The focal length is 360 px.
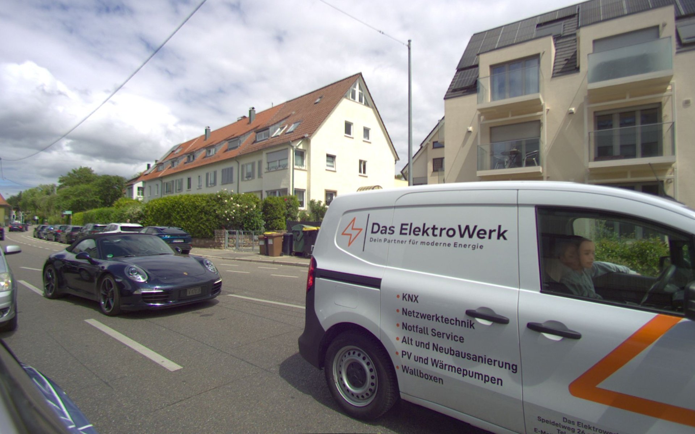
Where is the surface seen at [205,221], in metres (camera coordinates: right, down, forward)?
(-8.21, 0.34, 21.65)

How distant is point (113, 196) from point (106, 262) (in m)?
49.8

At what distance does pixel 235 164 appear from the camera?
34.6m

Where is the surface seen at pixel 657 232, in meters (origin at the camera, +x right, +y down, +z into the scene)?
(1.55, 0.08, 1.77)

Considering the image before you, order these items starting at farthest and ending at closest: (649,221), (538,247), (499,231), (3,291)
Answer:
(3,291)
(499,231)
(538,247)
(649,221)

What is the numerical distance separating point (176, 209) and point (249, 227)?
19.1 ft

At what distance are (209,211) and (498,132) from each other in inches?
633

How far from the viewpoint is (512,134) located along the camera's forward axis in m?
15.7

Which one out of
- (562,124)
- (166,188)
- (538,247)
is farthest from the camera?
(166,188)

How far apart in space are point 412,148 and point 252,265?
25.0 feet

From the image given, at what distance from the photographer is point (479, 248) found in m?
2.26

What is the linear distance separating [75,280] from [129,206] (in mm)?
27393

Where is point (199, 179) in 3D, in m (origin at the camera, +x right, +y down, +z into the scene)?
(-15.72, -3.89, 39.97)

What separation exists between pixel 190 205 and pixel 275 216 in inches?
209

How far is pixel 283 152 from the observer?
26927 millimetres

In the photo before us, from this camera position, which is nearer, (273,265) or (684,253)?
(684,253)

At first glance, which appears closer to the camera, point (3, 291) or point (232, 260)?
point (3, 291)

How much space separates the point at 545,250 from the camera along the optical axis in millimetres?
2060

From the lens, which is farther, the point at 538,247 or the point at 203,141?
the point at 203,141

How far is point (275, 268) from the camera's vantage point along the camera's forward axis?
1342cm

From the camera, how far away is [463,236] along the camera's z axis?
2.35m

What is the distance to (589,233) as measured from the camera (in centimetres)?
195

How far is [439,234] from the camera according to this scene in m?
2.47
